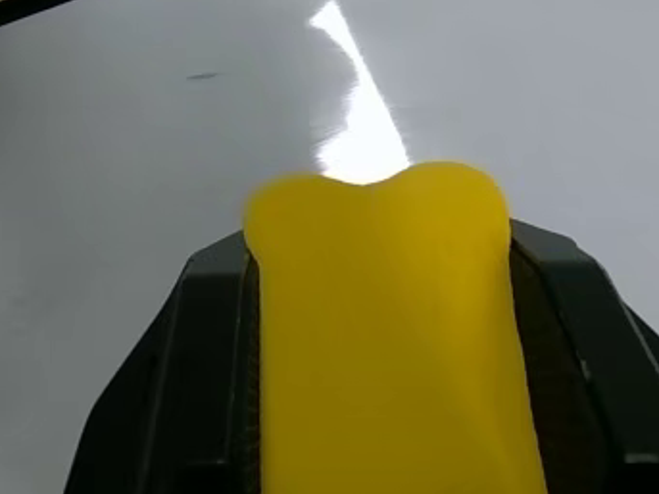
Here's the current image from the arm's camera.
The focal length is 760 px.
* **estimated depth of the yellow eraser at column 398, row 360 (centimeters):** 8
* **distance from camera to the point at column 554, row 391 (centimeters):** 8
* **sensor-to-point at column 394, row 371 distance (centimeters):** 8
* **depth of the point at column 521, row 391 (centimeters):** 8
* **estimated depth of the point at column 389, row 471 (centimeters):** 8
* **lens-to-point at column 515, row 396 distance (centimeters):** 8
